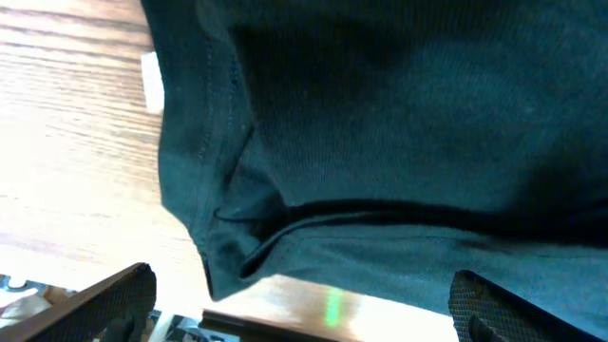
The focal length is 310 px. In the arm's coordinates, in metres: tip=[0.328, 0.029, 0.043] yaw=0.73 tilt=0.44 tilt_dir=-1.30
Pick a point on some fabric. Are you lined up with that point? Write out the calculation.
Fabric: pixel (399, 123)
Going straight down, the gripper lands at: (324, 181)
Error right in the image: about 0.022 m
Error up in the image: about 0.030 m
Image right, in the arm's axes = (cos(yaw), sin(yaw)) = (cos(0.73), sin(0.73)) = (0.745, 0.667)
Image up, in the arm's axes = (-sin(yaw), cos(yaw)) = (-0.667, 0.745)
Move = error right * image right + error up * image up = 0.022 * (0.745, 0.667) + 0.030 * (-0.667, 0.745) = (-0.004, 0.037) m
New position = tip + move = (0.328, 0.029) + (-0.004, 0.037) = (0.324, 0.066) m
Length of the move = sqrt((-0.004)^2 + 0.037^2) = 0.037 m
Lined up (within 0.02 m)? 0.037 >= 0.02, so no
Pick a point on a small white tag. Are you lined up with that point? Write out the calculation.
Small white tag: pixel (150, 81)
Going straight down, the gripper lands at: (324, 181)
Error right in the image: about -0.068 m
Error up in the image: about 0.031 m
Image right, in the arm's axes = (cos(yaw), sin(yaw)) = (cos(0.73), sin(0.73)) = (0.745, 0.667)
Image up, in the arm's axes = (-sin(yaw), cos(yaw)) = (-0.667, 0.745)
Move = error right * image right + error up * image up = -0.068 * (0.745, 0.667) + 0.031 * (-0.667, 0.745) = (-0.071, -0.022) m
New position = tip + move = (0.328, 0.029) + (-0.071, -0.022) = (0.257, 0.007) m
Length of the move = sqrt((-0.071)^2 + (-0.022)^2) = 0.074 m
Lined up (within 0.02 m)? 0.074 >= 0.02, so no
